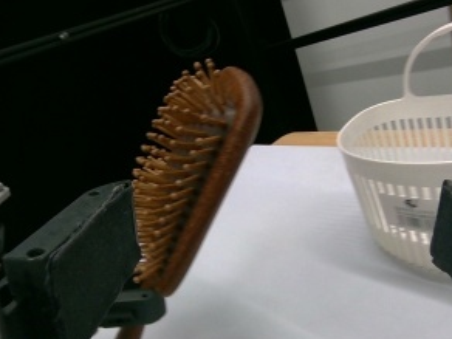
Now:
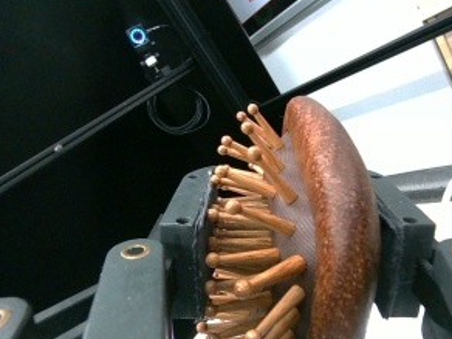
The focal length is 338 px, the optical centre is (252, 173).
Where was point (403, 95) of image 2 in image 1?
hidden
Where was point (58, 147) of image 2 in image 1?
[64, 35]
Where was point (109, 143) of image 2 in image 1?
[114, 46]
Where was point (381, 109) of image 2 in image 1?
[385, 76]
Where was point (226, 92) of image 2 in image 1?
[239, 25]
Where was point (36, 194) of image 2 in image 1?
[35, 77]
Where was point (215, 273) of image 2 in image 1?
moved
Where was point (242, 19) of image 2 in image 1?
out of view
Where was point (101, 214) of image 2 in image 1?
[95, 114]
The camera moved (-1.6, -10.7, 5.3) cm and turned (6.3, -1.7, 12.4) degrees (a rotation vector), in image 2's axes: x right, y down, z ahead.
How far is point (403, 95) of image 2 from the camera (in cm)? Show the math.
In image 1: hidden, so can't triangulate
Depth ≈ 135.0 cm
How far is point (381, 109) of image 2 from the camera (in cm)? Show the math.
In image 1: (385, 76)
Lens distortion: small
Corrected for the turn = (385, 76) rotated by (-6.3, 1.7, -12.4) degrees = (373, 87)
Disparity in y = 87 − 109 = -22 px
Pixels from centre = 87 − 173 = -86 px
Depth = (focal length × move down − pixels from centre × move ahead) / disparity = (338 × (-10.7) − (-86) × 5.3) / (-22) = (-3616.6 − (-455.8)) / (-22) = -3160.8 / (-22) = 143.7 cm
